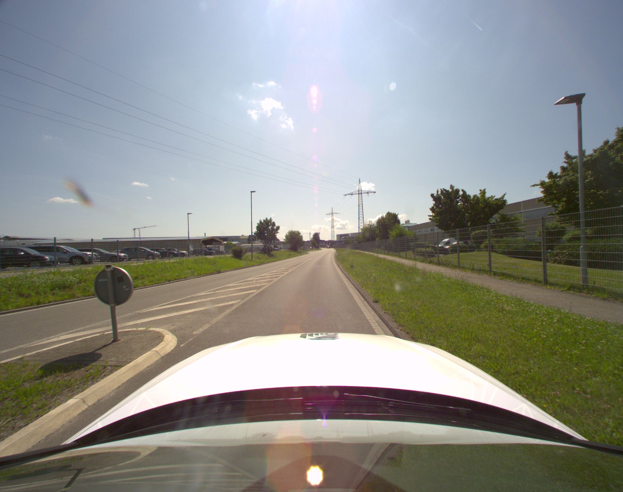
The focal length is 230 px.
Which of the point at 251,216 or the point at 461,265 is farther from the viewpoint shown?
the point at 251,216

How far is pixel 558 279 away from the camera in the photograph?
7240 millimetres

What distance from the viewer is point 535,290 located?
21.9 ft

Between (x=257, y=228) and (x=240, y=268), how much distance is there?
25.9m

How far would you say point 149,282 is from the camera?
10095 mm

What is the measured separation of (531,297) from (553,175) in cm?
1693

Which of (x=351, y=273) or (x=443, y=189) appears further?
(x=443, y=189)

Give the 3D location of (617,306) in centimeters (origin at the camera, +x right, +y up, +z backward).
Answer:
(621, -127, -480)

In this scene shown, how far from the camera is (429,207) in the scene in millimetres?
29102

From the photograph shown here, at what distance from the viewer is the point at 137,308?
6270 millimetres

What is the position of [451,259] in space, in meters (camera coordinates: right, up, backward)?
(8.56, -0.95, -14.75)

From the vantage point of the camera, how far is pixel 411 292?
21.6ft

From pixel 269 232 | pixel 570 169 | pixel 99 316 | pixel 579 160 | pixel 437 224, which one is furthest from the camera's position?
pixel 269 232

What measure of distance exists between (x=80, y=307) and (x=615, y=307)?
12.9 m

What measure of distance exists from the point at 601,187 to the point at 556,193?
2.48 m

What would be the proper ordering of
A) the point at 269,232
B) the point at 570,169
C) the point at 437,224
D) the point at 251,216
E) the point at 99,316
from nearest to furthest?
the point at 99,316, the point at 570,169, the point at 251,216, the point at 437,224, the point at 269,232

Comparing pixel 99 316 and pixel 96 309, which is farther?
pixel 96 309

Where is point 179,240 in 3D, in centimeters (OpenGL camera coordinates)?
(-3402, 103, -5837)

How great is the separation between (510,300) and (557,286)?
3090 mm

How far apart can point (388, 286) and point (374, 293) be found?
1141 millimetres

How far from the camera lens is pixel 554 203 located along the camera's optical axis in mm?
19435

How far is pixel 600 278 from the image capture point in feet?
22.6

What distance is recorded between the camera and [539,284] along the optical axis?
7185 millimetres
